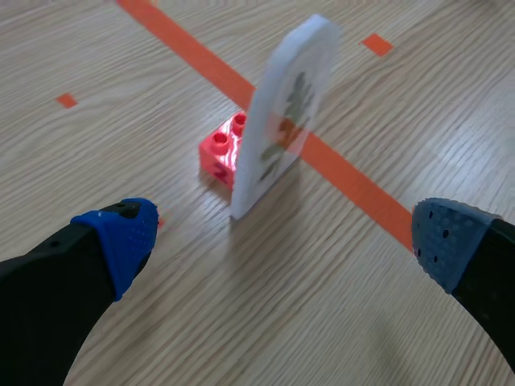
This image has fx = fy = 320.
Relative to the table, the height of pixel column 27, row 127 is 0.0 centimetres.
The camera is 14.7 centimetres above the table.
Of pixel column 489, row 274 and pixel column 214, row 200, pixel column 214, row 200 is lower.
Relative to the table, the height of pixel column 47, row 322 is 6.9 centimetres.
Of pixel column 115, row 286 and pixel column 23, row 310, pixel column 23, row 310 is higher.
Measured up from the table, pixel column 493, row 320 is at 7.0 centimetres.
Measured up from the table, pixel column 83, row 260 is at 6.4 centimetres.
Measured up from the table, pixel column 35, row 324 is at 7.2 centimetres.
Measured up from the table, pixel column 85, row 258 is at 6.4 centimetres.
